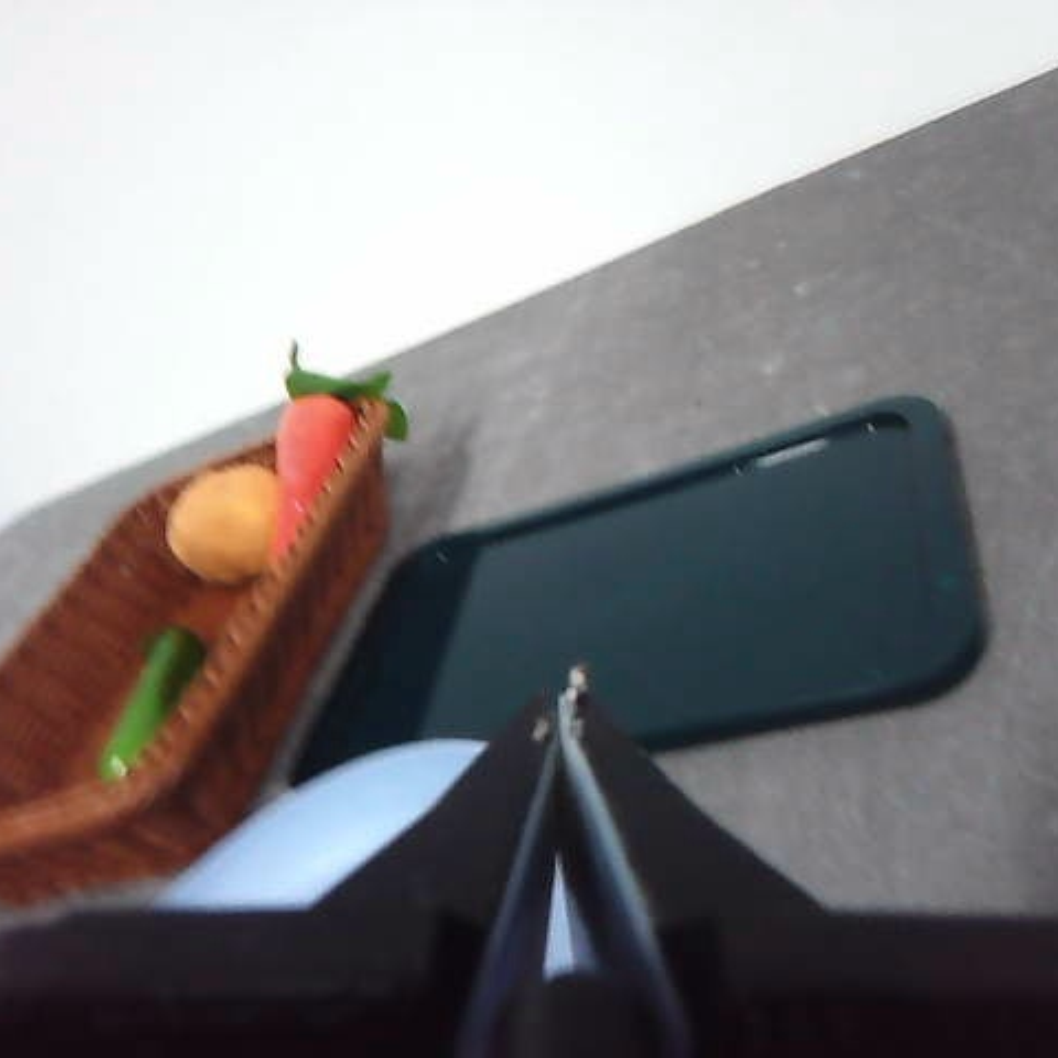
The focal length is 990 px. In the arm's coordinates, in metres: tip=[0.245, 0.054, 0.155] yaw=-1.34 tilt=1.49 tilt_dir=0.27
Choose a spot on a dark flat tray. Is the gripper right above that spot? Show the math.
Dark flat tray: at (686, 594)
Where the gripper would land: below the image
Gap right in the image ~ 0.000 m
Gap up in the image ~ 0.218 m
Image right, in the arm's axes = (cos(yaw), sin(yaw)) = (cos(-1.34), sin(-1.34)) = (0.229, -0.973)
Image up, in the arm's axes = (-sin(yaw), cos(yaw)) = (0.973, 0.229)
Move = gap right * image right + gap up * image up = 0.000 * (0.229, -0.973) + 0.218 * (0.973, 0.229) = (0.212, 0.050) m
Goal = tip + move = (0.245, 0.054) + (0.212, 0.050) = (0.457, 0.104) m
Distance to move = sqrt(0.212**2 + 0.050**2) = 0.218 m
Lined up (within 0.02 m)? 0.218 >= 0.02, so no
